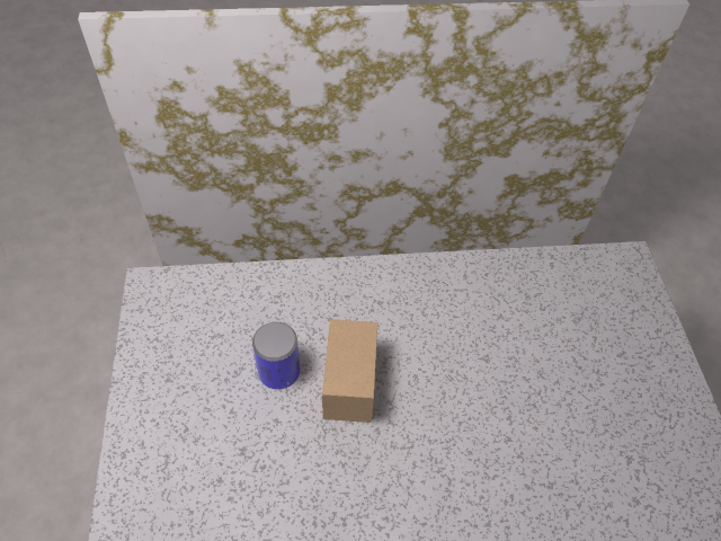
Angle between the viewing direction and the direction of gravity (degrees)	36
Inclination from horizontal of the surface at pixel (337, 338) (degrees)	0
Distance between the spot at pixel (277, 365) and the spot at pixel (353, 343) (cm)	13.0
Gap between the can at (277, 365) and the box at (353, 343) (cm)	4.8
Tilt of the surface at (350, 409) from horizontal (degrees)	90
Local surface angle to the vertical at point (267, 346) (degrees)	90
